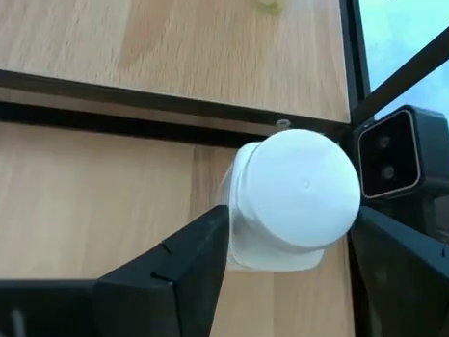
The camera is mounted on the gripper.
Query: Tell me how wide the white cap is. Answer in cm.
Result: 4.2
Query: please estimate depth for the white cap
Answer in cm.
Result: 10.1
